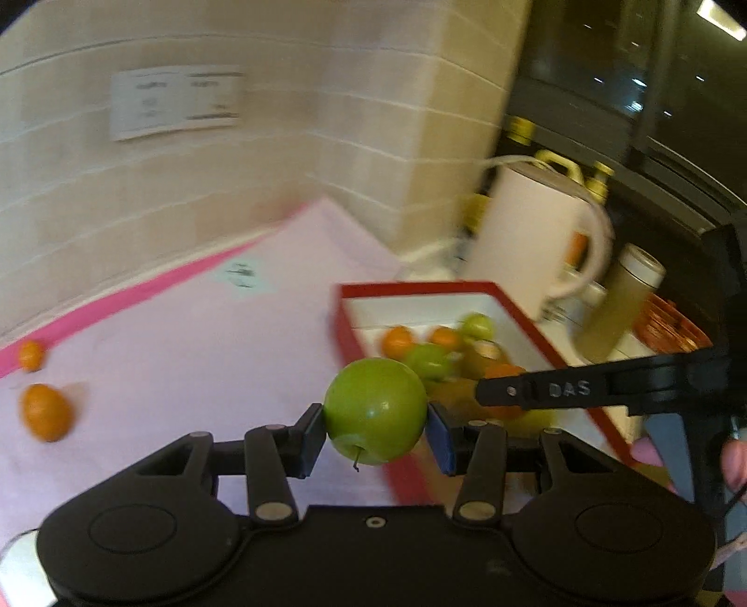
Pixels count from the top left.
compared to the paper label, the red-rimmed white box seen at <420, 290> is more to the right in this shot.
Vertical direction in the photo, the paper label to the green apple: down.
direction to move the bottle to reach the paper label, left or right: left
The way the green apple must go, vertically in the frame, to land at the white kettle is up.
